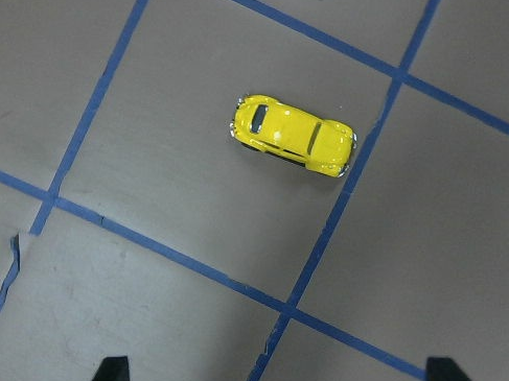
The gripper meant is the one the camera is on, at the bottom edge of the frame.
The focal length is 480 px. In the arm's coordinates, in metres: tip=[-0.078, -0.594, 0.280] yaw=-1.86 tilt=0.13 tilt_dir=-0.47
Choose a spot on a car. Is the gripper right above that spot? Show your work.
Car: pixel (271, 126)
Spot straight below the gripper: (245, 263)
Offset right in the picture ~ 0.023 m
Offset up in the picture ~ 0.120 m
Picture right, in the arm's axes = (cos(yaw), sin(yaw)) = (cos(-1.86), sin(-1.86)) = (-0.285, -0.958)
Picture up, in the arm's axes = (-sin(yaw), cos(yaw)) = (0.958, -0.285)
Move = offset right * picture right + offset up * picture up = 0.023 * (-0.285, -0.958) + 0.120 * (0.958, -0.285) = (0.108, -0.056) m
Goal = tip + move = (-0.078, -0.594) + (0.108, -0.056) = (0.030, -0.650) m
Length of the move = sqrt(0.108**2 + (-0.056)**2) = 0.122 m
Lined up (within 0.02 m)? 0.122 >= 0.02, so no
